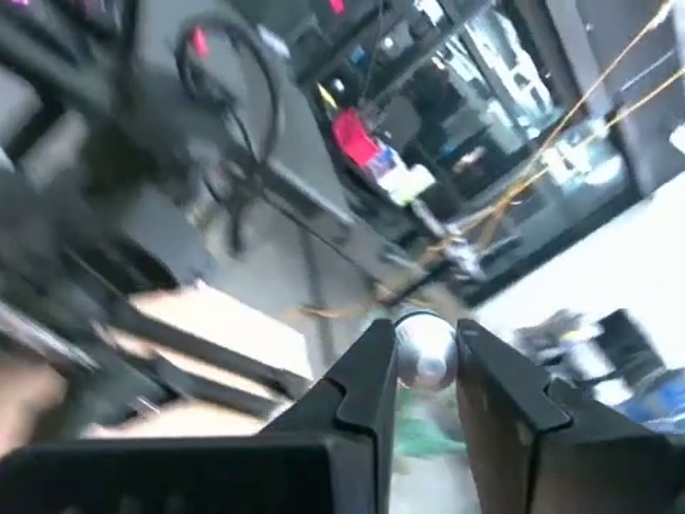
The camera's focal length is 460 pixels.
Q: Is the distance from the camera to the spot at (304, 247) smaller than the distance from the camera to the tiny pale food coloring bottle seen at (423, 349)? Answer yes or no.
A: No
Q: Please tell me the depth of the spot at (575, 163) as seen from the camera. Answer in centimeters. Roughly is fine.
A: Maybe 330 cm.
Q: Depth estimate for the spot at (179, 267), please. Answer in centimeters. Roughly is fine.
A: The spot at (179, 267) sits about 25 cm away.
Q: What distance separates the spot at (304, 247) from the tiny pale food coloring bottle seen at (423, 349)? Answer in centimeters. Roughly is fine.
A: Best guess: 291 cm.
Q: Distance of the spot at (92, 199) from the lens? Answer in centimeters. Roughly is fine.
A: It's about 28 cm away.
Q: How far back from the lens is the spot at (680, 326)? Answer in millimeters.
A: Somewhere near 3126 mm.
